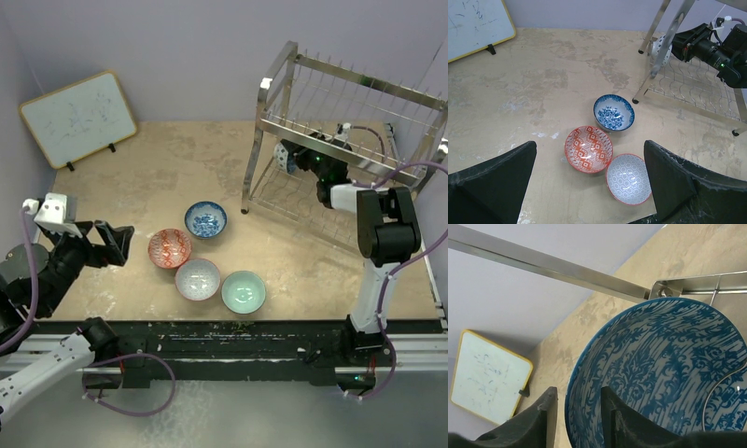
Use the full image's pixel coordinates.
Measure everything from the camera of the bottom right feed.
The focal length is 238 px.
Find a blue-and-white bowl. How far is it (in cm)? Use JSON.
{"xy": [668, 363], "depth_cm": 17.7}
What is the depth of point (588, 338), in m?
0.426
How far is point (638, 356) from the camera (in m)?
0.174
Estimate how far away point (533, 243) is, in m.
0.344
